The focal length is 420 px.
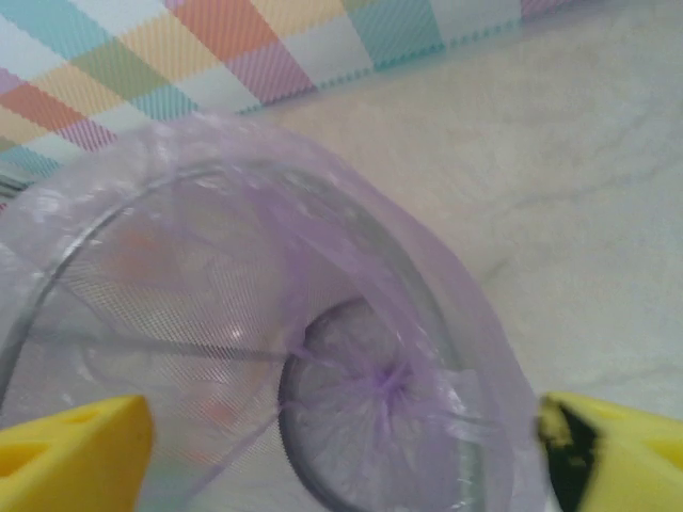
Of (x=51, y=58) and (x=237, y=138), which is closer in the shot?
(x=237, y=138)

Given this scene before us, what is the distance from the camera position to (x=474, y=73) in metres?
0.463

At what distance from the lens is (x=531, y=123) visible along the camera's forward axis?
16.60 inches

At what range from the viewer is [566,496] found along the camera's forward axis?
0.274 ft

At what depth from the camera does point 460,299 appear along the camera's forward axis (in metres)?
0.140

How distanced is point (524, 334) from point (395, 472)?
177 mm

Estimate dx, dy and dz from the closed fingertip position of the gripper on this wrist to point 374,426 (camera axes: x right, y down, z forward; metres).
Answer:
(0.036, 0.132, 0.321)

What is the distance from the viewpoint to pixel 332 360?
440 millimetres

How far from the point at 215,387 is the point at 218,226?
179 millimetres

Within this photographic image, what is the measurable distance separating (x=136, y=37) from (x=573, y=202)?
51.6 centimetres

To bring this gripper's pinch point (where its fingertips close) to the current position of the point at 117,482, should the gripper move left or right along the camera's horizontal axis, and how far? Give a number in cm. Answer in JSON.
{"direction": "left", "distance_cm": 4.4}

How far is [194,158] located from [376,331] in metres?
0.288

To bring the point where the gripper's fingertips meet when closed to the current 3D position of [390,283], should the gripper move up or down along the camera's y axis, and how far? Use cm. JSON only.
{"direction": "up", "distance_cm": 2.6}

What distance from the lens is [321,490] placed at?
409 mm

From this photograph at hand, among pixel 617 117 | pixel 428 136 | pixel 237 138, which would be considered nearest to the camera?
pixel 237 138

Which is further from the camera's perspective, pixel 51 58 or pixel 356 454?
pixel 51 58

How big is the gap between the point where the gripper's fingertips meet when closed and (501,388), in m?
0.063

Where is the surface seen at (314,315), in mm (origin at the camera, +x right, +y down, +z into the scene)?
(-23, 60, 439)

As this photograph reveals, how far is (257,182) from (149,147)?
0.057 metres

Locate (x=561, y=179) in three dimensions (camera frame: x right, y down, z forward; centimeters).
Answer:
(21.4, -7.4, 39.6)

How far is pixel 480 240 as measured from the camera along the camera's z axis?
0.415 m

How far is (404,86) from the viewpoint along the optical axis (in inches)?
19.61

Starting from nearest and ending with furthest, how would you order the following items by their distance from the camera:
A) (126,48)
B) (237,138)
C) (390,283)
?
(390,283) < (237,138) < (126,48)

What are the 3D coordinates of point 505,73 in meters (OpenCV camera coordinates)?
(0.182, -0.198, 0.447)

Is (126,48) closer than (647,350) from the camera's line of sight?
No

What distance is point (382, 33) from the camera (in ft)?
1.604

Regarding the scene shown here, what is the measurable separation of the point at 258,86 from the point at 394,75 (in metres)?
0.190
